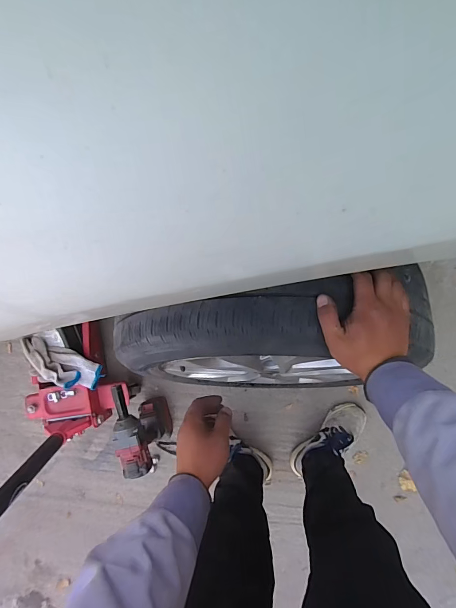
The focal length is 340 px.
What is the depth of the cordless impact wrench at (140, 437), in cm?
96.3
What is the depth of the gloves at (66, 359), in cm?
93.7
